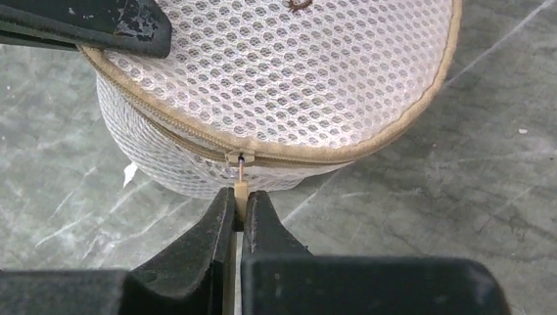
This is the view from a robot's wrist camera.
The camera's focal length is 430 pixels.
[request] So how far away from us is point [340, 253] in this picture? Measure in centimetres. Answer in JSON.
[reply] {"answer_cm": 25.4}
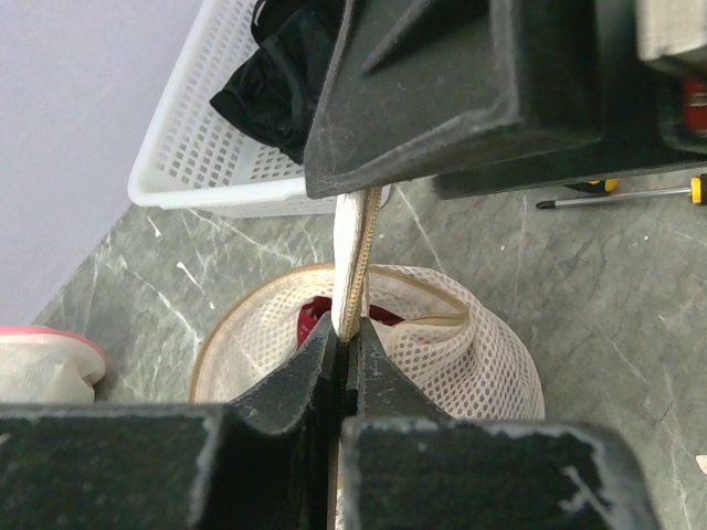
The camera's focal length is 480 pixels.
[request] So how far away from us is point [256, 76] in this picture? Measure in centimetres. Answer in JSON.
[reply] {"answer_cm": 51.1}
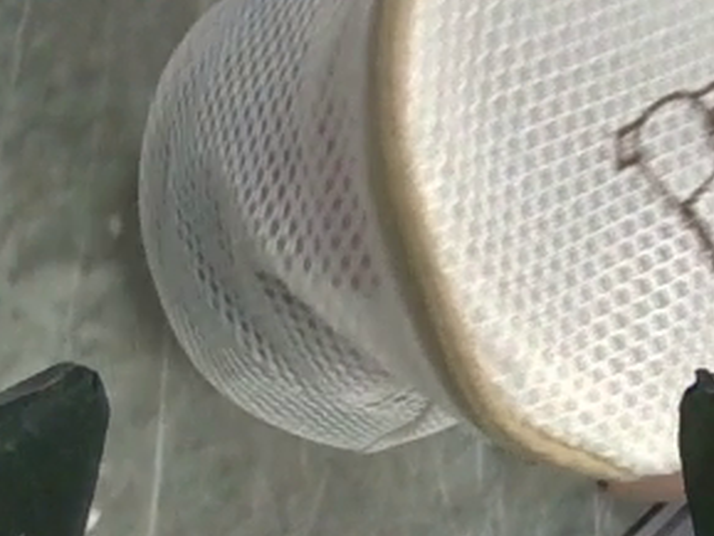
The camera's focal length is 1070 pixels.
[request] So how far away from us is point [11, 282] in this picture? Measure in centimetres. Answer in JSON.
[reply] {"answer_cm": 32.1}
